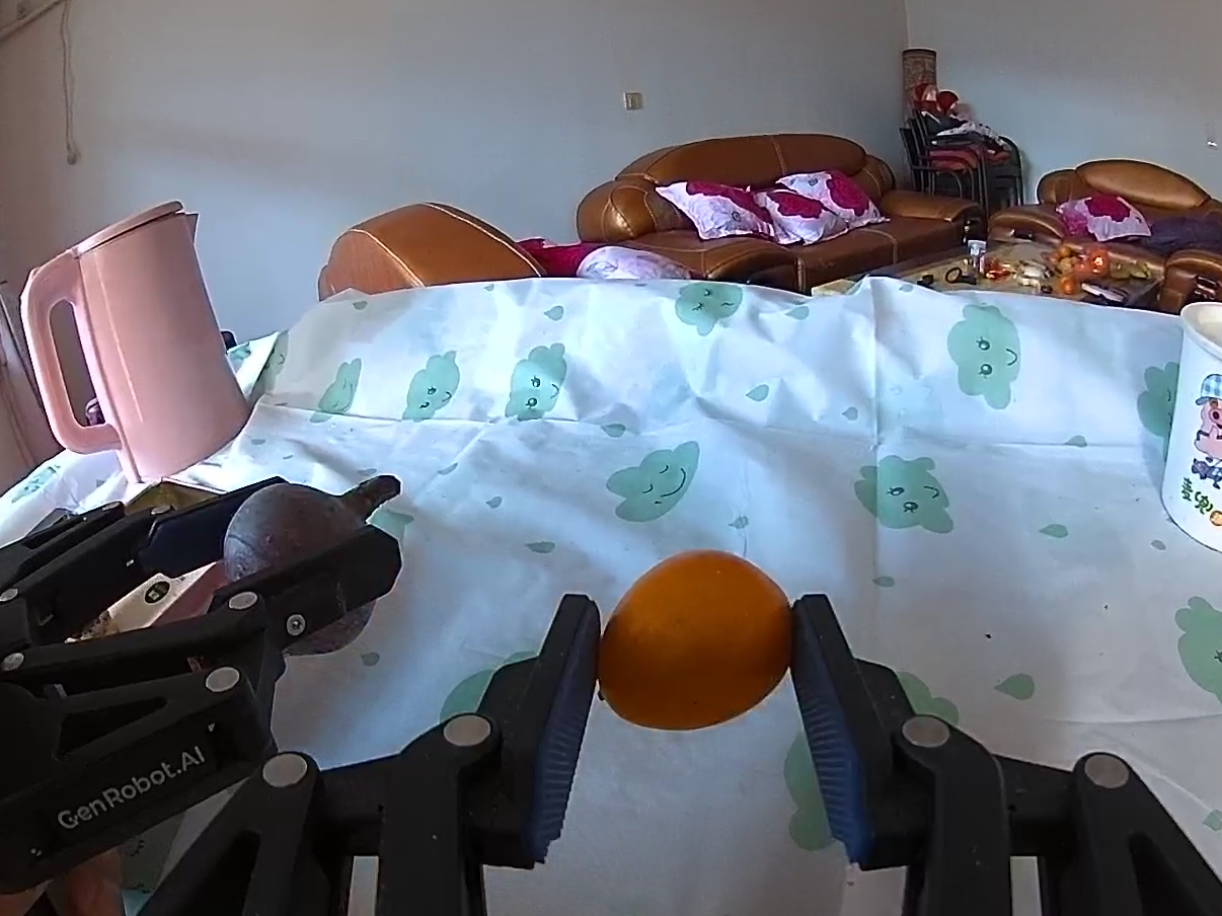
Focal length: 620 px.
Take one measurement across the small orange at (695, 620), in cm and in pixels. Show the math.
True span: about 3.5 cm
Edge pixels: (695, 551), (695, 728)
Span in the image = 728 - 551 = 177 px
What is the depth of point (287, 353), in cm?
47.9
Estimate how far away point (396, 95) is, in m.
1.995
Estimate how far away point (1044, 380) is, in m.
0.312
